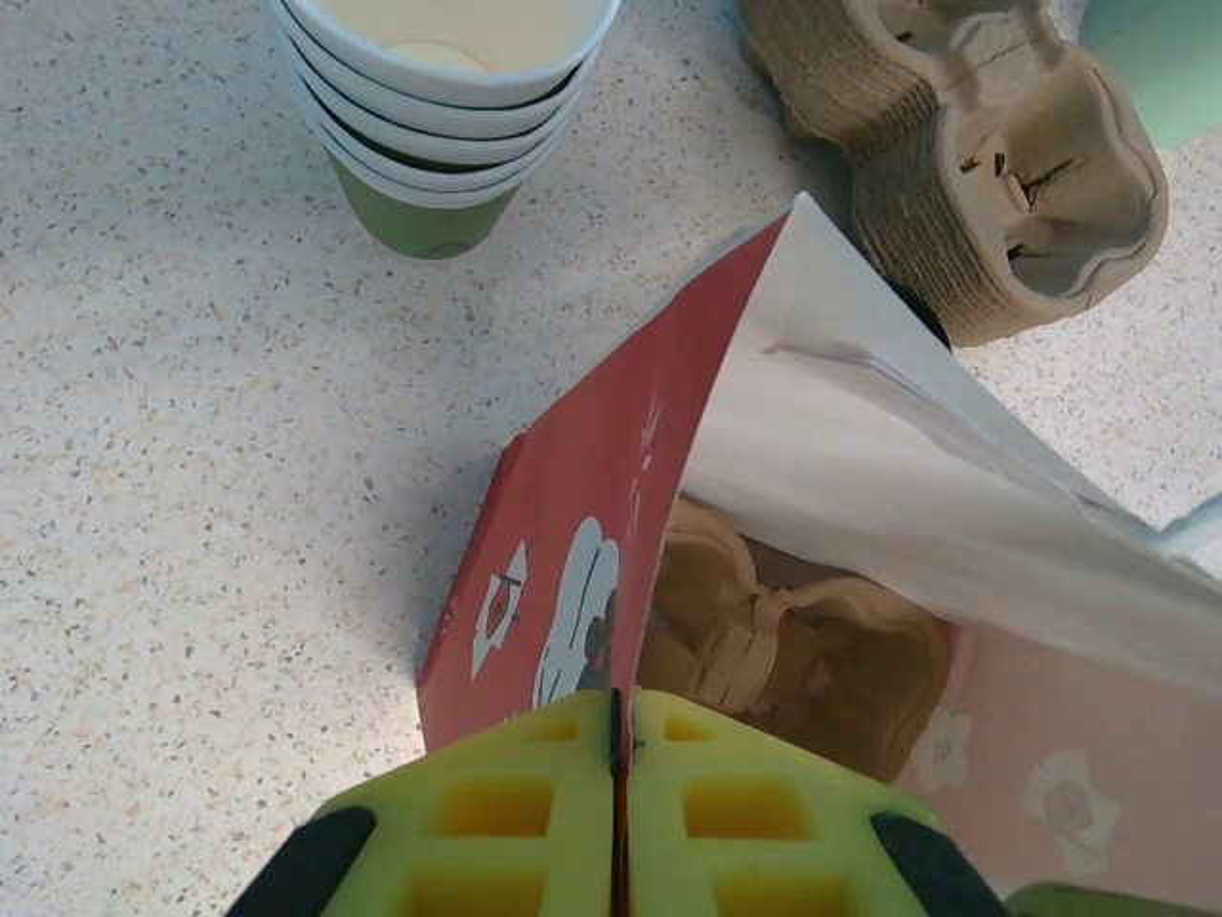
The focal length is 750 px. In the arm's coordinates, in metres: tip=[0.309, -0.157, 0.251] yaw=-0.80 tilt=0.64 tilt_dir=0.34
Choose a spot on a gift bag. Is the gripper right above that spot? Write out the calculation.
Gift bag: pixel (1096, 682)
Spot straight below the gripper: (464, 593)
Error right in the picture ≈ 0.192 m
Error up in the picture ≈ -0.023 m
Picture right, in the arm's axes = (cos(yaw), sin(yaw)) = (cos(-0.80), sin(-0.80)) = (0.697, -0.717)
Picture up, in the arm's axes = (-sin(yaw), cos(yaw)) = (0.717, 0.697)
Move = error right * picture right + error up * picture up = 0.192 * (0.697, -0.717) + (-0.023) * (0.717, 0.697) = (0.117, -0.154) m
Target = tip + move = (0.309, -0.157) + (0.117, -0.154) = (0.426, -0.311) m
Length of the move = sqrt(0.117^2 + (-0.154)^2) = 0.193 m
Lined up (within 0.02 m)? 0.193 >= 0.02, so no
